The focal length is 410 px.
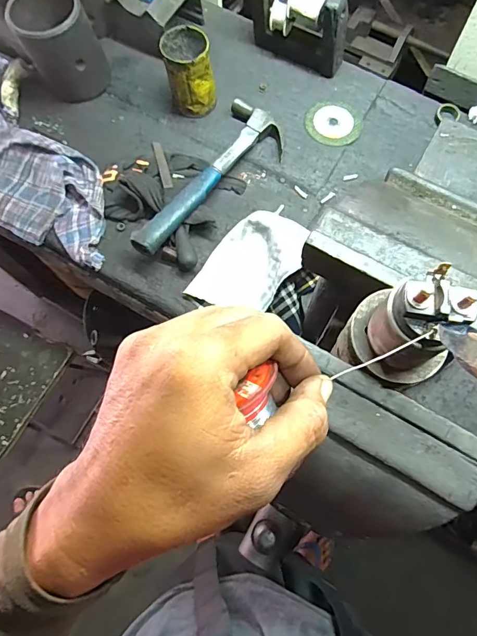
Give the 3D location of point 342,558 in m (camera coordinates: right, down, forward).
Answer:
(0.312, 0.704, 1.223)

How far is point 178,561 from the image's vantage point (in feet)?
2.23

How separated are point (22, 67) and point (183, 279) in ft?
1.61

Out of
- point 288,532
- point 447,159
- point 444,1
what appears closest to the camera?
point 288,532

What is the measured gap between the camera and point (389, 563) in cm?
118.1

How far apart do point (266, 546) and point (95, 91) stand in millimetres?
755

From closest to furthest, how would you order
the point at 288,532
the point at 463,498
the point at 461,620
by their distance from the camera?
the point at 463,498, the point at 288,532, the point at 461,620

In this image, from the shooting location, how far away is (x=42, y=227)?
68.0cm

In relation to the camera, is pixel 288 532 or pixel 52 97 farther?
pixel 52 97

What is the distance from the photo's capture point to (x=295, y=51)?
72.9 centimetres

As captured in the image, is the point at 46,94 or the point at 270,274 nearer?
the point at 270,274

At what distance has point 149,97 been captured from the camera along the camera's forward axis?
0.75m

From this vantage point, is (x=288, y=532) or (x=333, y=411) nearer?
(x=333, y=411)

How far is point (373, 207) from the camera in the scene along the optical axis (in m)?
0.36

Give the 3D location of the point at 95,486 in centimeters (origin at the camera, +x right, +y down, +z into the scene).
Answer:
(-5.6, 6.7, 17.5)

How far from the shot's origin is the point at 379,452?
0.936ft

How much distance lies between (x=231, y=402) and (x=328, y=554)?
1.28 metres

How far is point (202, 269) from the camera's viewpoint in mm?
625

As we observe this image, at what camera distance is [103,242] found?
26.30 inches

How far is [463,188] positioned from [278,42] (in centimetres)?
46.7

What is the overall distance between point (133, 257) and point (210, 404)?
0.53 metres

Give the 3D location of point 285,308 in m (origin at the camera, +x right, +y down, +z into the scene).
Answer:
(0.066, -0.014, 0.560)

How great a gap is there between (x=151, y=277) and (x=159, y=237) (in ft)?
0.23
